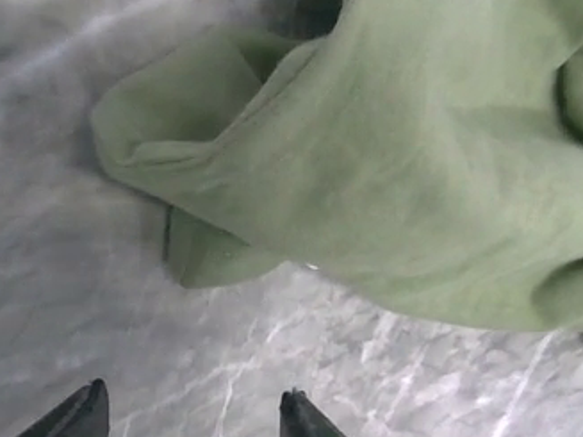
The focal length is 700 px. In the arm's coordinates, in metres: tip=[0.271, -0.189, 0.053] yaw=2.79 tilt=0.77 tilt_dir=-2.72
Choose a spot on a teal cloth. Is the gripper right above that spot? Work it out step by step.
Teal cloth: pixel (446, 152)
Where the gripper would land: (106, 341)
Error right in the image ~ 0.053 m
Error up in the image ~ 0.051 m
Image right, in the arm's axes = (cos(yaw), sin(yaw)) = (cos(2.79), sin(2.79)) = (-0.939, 0.344)
Image up, in the arm's axes = (-sin(yaw), cos(yaw)) = (-0.344, -0.939)
Move = error right * image right + error up * image up = 0.053 * (-0.939, 0.344) + 0.051 * (-0.344, -0.939) = (-0.067, -0.030) m
Goal = tip + move = (0.271, -0.189) + (-0.067, -0.030) = (0.204, -0.219) m
Length of the move = sqrt((-0.067)**2 + (-0.030)**2) = 0.073 m
Lined up (within 0.02 m)? 0.073 >= 0.02, so no
